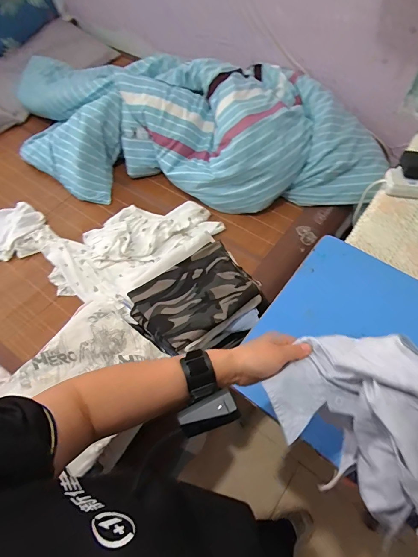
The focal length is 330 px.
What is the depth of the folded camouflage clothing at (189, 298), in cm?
75.3
